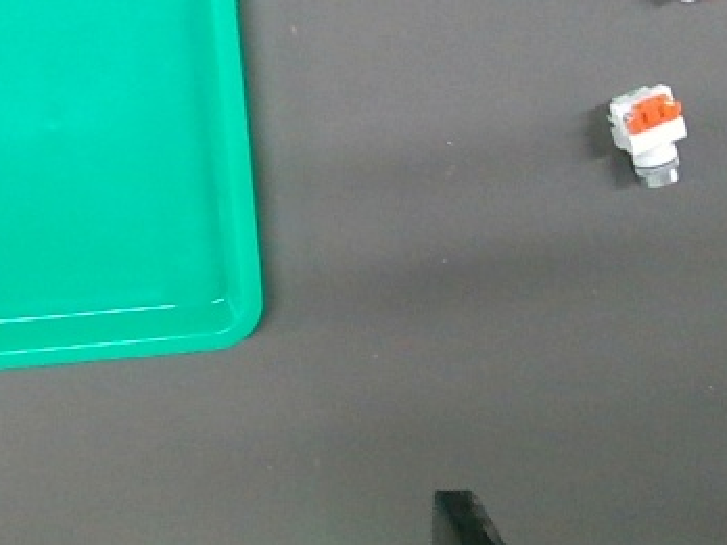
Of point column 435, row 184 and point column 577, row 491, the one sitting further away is point column 577, row 491.
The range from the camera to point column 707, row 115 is 23.1 inches.
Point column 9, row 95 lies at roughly 19.9 inches from the camera.
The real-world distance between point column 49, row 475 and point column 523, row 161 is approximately 16.9 inches.
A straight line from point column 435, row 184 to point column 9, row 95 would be 11.6 inches long.
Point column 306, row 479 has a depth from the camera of 25.6 inches.
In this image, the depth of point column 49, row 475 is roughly 24.2 inches.
